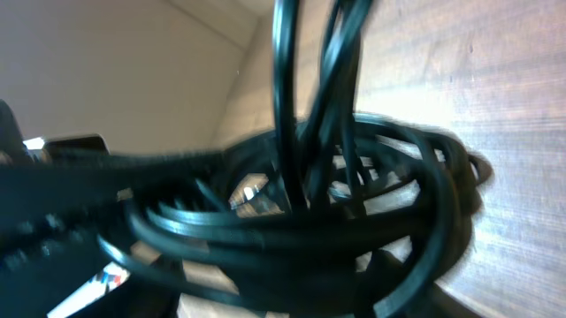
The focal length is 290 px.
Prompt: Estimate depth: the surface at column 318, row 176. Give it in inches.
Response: Around 3.5 inches.

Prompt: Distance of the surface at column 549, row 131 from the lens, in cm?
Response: 19.0 centimetres, roughly.

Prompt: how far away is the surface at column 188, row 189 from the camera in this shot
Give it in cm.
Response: The depth is 9.5 centimetres.

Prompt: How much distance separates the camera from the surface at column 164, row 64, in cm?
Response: Looks like 74.8 centimetres.

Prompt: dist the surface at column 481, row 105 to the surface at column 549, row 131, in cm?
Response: That's roughly 5.2 centimetres.

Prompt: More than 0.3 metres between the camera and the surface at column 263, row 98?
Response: yes

